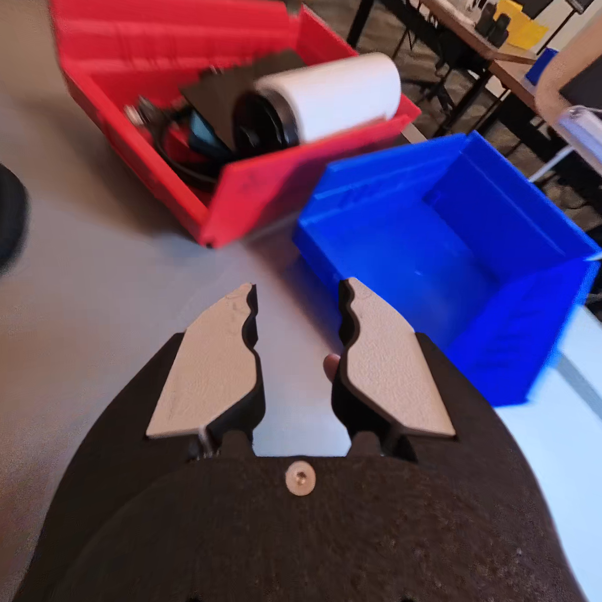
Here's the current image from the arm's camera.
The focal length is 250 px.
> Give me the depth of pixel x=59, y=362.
171 mm
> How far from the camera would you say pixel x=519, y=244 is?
343 mm
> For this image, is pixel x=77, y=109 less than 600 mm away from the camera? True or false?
true
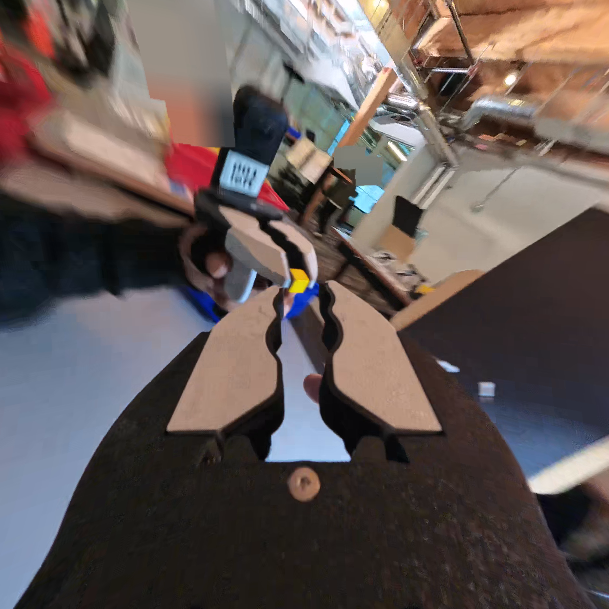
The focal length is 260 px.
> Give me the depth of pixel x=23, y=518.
202 mm
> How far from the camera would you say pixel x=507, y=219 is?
4057 mm
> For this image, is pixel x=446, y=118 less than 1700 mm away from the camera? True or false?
false
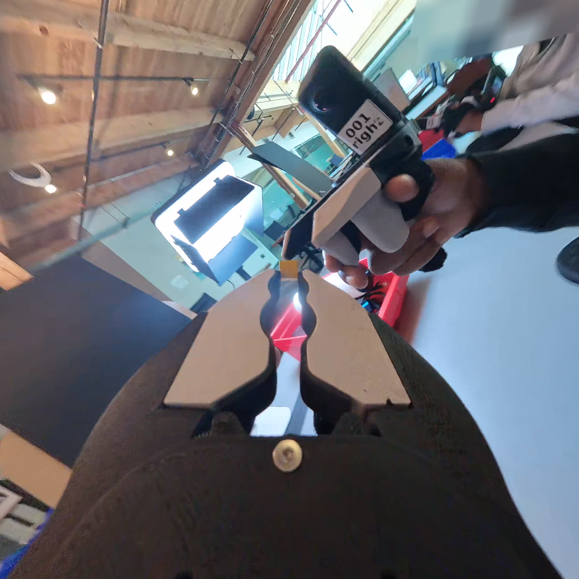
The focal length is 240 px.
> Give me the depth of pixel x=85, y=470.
51 mm
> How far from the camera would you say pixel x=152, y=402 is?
63 mm
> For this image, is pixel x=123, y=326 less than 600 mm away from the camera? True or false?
true
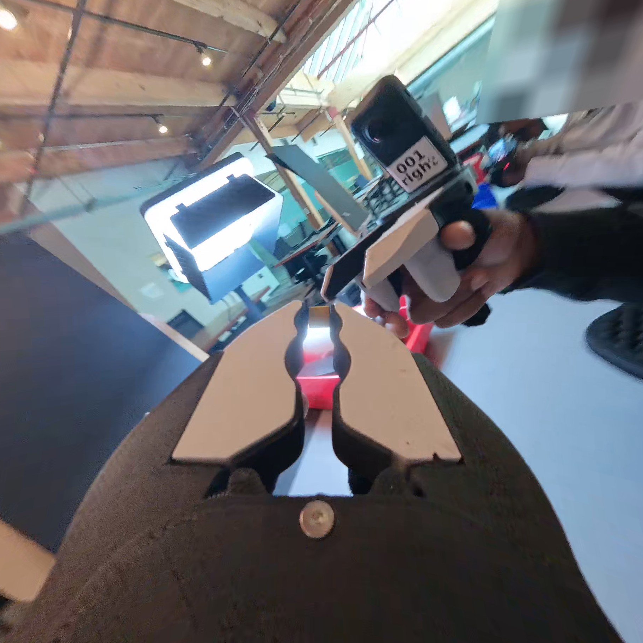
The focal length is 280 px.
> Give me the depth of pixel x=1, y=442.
339 mm
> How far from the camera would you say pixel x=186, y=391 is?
79 mm
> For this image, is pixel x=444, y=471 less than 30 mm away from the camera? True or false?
false
